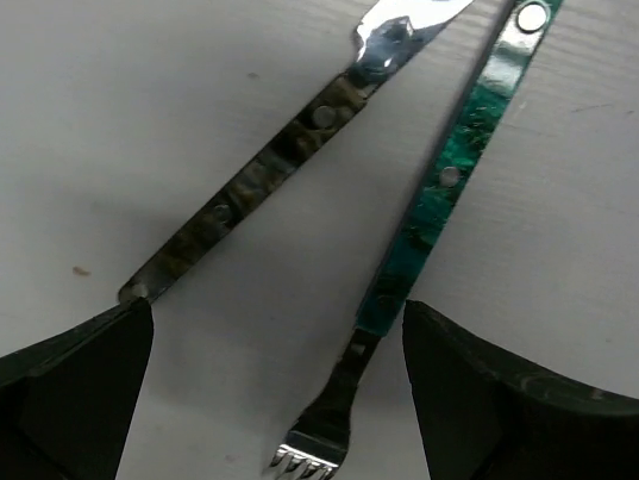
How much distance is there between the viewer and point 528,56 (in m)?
0.131

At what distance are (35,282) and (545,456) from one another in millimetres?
185

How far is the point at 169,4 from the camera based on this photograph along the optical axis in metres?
0.138

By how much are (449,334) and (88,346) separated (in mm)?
83

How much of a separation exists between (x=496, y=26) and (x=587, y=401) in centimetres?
10.4

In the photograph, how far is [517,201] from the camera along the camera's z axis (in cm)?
15.0

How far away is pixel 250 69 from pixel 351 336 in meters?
0.094

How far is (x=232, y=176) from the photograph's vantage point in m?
0.155

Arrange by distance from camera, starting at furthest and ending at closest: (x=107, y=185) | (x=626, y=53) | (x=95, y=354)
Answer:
1. (x=107, y=185)
2. (x=626, y=53)
3. (x=95, y=354)

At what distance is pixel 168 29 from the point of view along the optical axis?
140 millimetres

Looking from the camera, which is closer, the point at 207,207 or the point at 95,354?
the point at 95,354

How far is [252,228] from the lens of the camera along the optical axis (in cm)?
16.2

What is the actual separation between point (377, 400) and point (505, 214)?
86mm

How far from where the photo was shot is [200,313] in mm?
176

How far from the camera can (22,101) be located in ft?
0.500

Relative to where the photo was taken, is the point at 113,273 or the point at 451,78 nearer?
the point at 451,78

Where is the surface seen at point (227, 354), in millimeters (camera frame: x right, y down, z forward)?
(-36, 45, 182)

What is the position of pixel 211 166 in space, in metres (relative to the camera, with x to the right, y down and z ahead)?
(-0.036, -0.024, 0.155)

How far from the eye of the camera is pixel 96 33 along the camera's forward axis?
0.468 ft

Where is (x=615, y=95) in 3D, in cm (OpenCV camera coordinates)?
(8.3, -4.1, 13.7)

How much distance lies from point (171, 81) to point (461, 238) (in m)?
0.106

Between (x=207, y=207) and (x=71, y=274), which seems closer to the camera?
(x=207, y=207)

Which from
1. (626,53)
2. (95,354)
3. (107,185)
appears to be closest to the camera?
(95,354)
